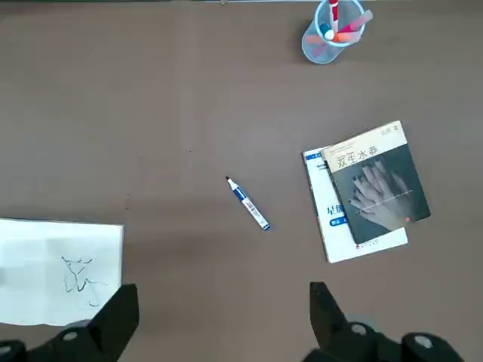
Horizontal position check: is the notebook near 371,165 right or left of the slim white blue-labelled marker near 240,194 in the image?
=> right
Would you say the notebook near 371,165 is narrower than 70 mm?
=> no
